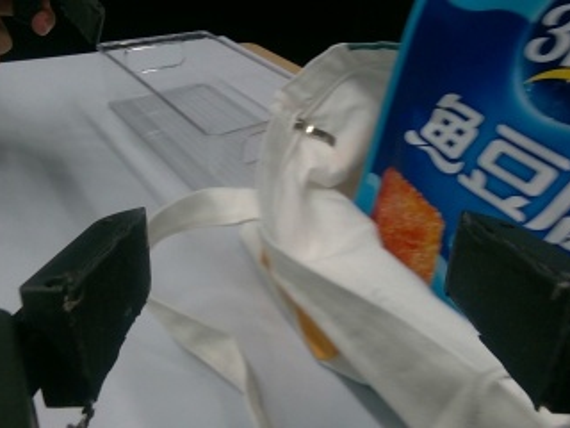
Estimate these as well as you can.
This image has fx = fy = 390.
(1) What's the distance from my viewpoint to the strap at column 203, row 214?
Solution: I'd estimate 22.9 cm.
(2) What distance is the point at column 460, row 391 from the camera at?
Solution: Maybe 16.1 cm.
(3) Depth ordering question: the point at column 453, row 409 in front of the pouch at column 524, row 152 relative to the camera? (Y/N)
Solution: Y
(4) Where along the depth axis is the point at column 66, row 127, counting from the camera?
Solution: I'd say 44.4 cm.
